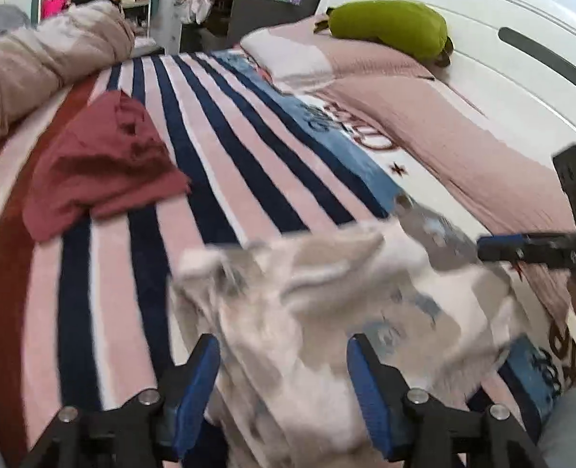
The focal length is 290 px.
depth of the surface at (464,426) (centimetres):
6
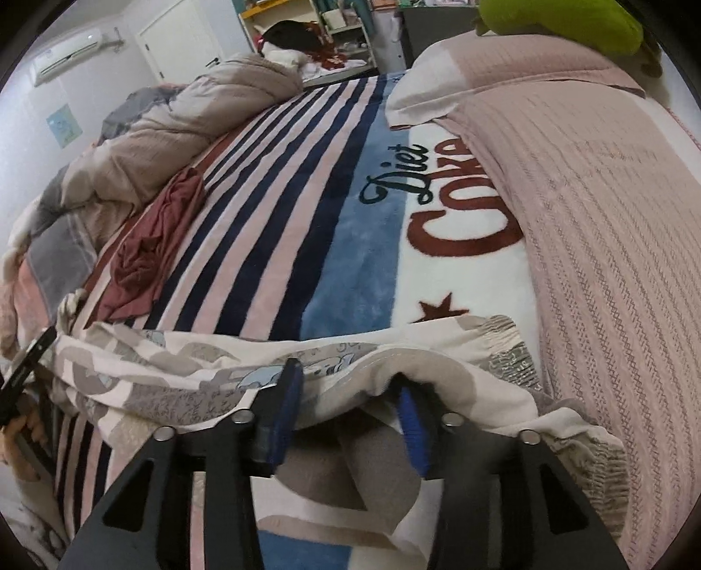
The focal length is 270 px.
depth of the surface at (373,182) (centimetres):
29
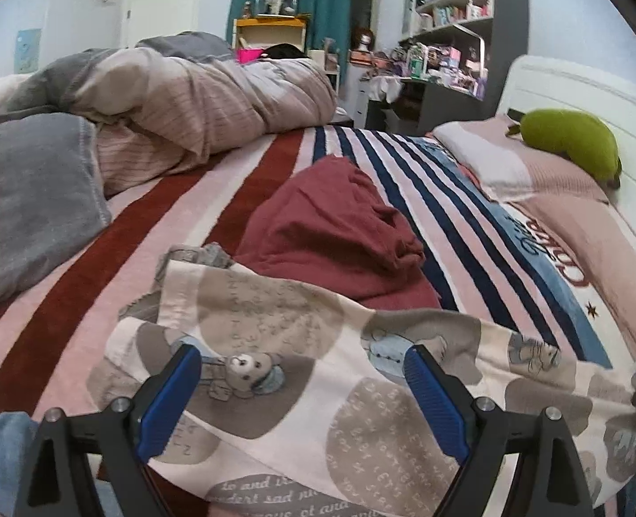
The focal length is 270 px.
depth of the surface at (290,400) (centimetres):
14
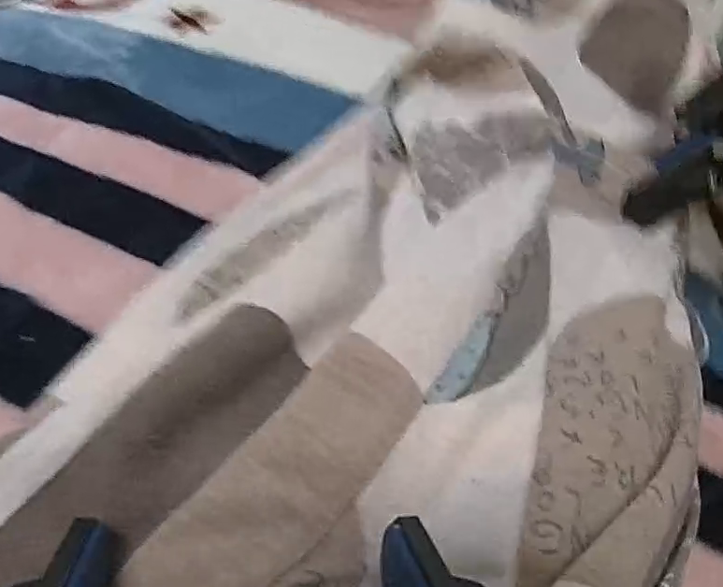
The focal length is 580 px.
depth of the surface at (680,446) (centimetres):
14
